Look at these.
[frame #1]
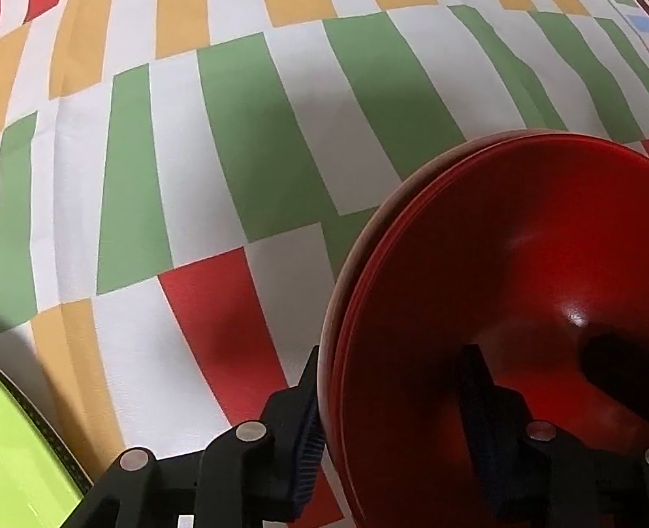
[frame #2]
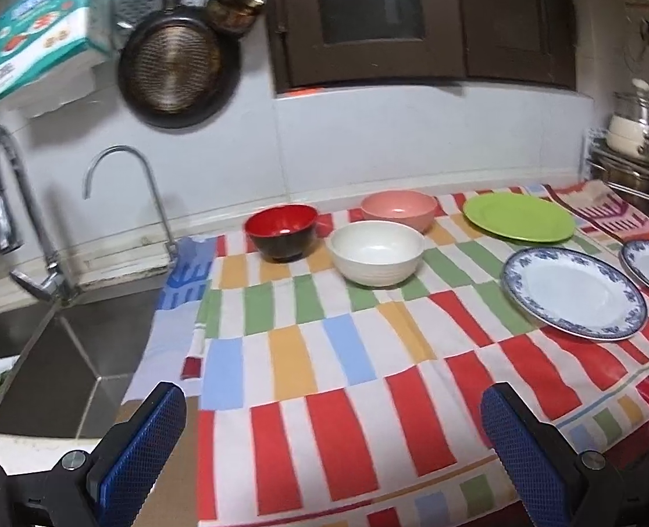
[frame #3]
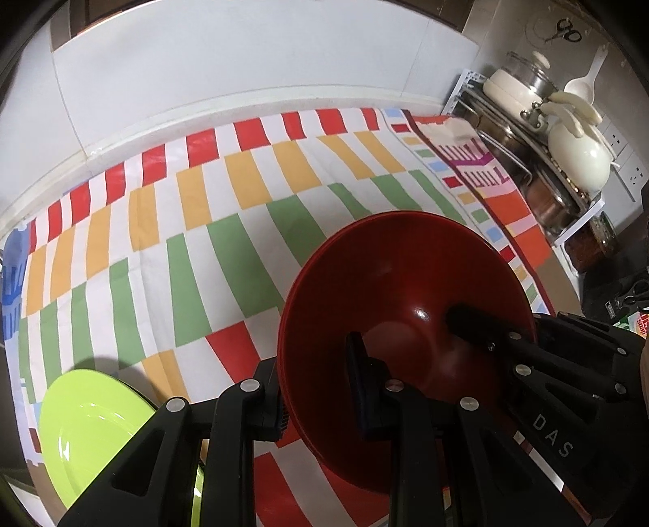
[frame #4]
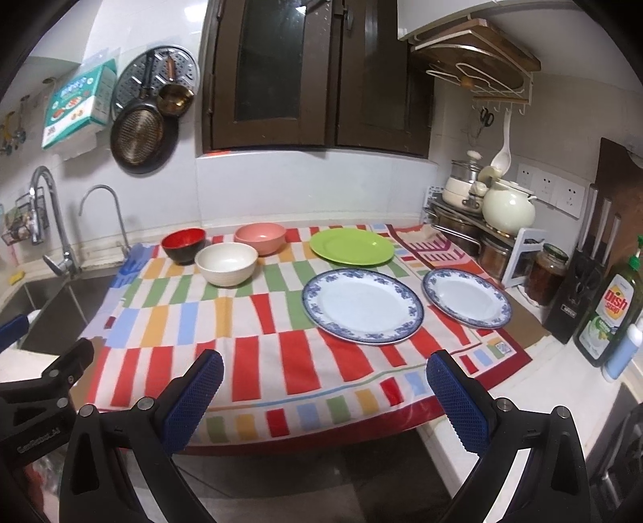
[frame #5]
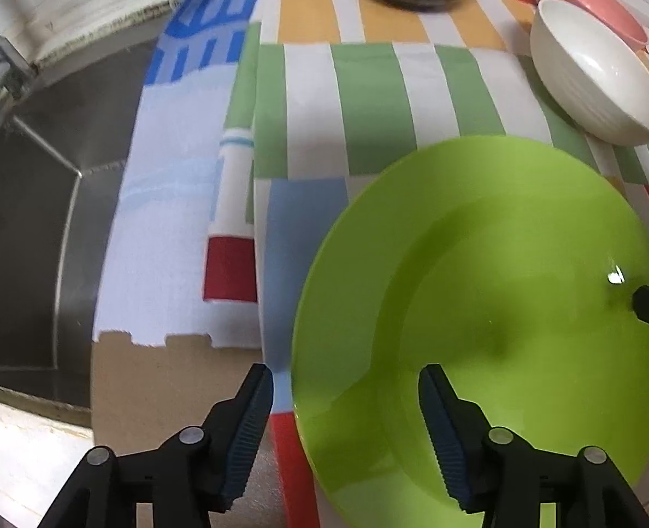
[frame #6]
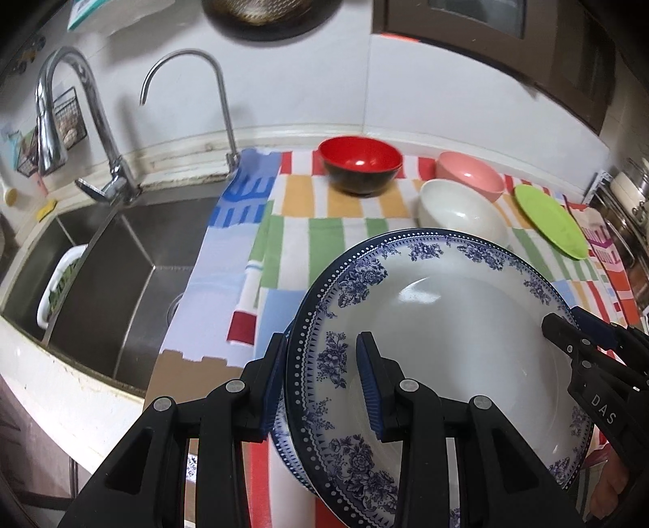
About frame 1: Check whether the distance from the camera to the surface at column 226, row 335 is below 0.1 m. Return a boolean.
false
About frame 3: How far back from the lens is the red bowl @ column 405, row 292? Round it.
approximately 0.14 m
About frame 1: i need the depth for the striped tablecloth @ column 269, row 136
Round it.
approximately 0.17 m
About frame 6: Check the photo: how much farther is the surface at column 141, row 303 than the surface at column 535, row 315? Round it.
approximately 0.34 m
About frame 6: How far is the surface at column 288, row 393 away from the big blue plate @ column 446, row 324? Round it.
approximately 0.11 m
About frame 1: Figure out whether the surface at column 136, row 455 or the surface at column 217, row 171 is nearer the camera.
the surface at column 136, row 455
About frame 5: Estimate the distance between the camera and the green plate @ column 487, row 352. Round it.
approximately 0.13 m
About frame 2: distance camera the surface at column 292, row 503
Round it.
approximately 0.23 m
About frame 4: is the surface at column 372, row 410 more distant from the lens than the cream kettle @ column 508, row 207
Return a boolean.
false
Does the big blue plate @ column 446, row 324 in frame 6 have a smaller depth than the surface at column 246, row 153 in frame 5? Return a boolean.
true
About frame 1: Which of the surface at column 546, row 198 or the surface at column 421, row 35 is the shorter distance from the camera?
the surface at column 546, row 198
